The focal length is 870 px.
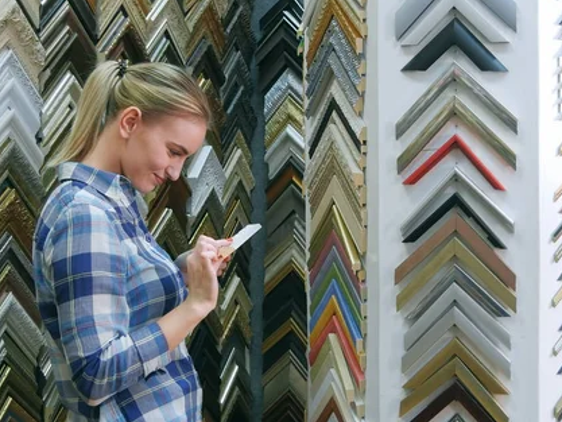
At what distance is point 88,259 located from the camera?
51.1 inches

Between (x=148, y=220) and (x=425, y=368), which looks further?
(x=148, y=220)

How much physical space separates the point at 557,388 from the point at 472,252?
0.38 m

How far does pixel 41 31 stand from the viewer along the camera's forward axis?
7.66 feet

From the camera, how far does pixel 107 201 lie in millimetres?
1369

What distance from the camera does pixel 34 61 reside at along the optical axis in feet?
7.57

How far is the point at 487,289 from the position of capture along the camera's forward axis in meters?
2.01

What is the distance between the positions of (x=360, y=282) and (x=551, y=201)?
49cm

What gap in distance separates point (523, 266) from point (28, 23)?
54.7 inches

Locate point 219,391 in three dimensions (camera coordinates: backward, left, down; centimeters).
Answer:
(-283, 20, 58)

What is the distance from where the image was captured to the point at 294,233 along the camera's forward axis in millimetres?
2977

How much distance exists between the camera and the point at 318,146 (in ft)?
7.73

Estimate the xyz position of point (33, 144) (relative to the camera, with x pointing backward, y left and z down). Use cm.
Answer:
(-231, 65, -17)

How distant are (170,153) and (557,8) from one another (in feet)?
3.39

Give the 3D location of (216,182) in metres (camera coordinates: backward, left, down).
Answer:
(-2.84, 0.21, -0.09)

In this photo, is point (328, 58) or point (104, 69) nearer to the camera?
point (104, 69)

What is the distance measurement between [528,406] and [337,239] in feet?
2.04

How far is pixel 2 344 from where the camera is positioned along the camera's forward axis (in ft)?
7.31

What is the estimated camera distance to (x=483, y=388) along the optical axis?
2017 mm

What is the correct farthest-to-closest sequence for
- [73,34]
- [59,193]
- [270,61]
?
[270,61] > [73,34] > [59,193]

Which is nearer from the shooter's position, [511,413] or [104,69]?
[104,69]

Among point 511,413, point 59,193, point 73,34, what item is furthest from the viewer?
point 73,34

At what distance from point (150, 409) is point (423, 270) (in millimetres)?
872
